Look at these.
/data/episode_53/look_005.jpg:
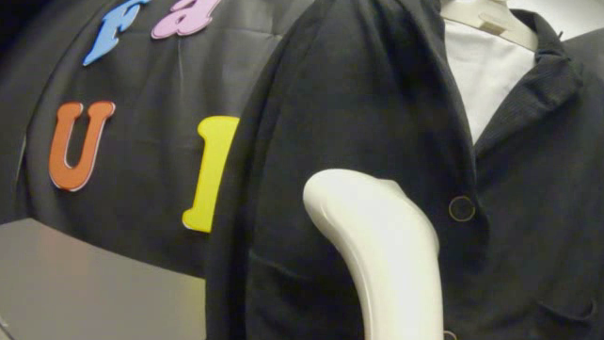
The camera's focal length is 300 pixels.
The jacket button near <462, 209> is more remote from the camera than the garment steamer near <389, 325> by 96 mm.
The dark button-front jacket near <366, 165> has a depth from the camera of 216 mm.
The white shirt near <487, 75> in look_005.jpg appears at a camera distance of 226 mm.
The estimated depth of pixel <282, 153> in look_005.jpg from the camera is 237 mm.
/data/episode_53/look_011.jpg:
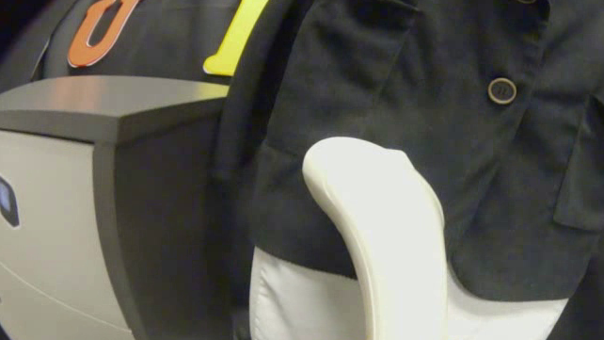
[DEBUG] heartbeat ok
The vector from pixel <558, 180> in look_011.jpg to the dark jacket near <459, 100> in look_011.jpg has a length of 116 mm.
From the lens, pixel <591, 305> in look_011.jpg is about 328 mm away.
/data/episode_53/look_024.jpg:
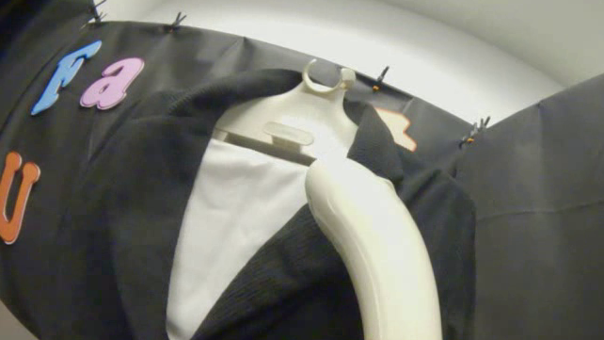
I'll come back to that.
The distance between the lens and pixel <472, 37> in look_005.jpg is 243 mm.
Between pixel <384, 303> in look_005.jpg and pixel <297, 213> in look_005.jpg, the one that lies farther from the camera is pixel <297, 213> in look_005.jpg.
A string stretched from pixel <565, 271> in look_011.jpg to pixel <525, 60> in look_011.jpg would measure 226 mm.
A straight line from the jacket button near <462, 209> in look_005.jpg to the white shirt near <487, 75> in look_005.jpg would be 148 mm long.
